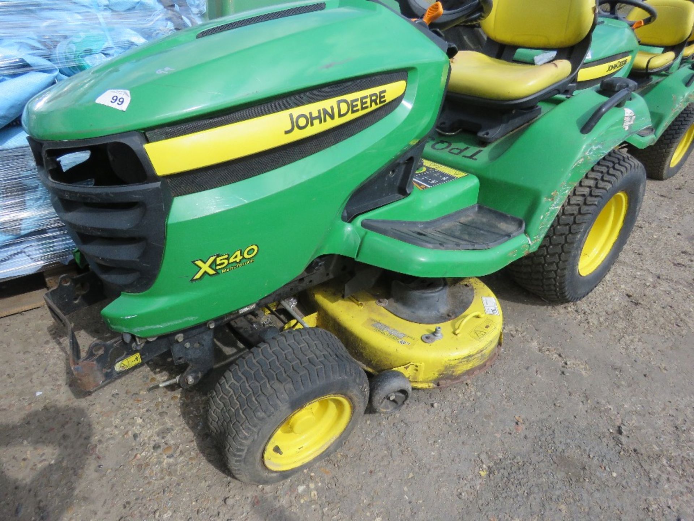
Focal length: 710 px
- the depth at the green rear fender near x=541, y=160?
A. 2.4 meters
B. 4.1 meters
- A. 2.4 meters
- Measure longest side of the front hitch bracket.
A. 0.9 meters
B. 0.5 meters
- B. 0.5 meters
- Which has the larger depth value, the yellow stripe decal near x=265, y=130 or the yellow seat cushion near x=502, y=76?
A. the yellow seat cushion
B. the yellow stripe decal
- A. the yellow seat cushion
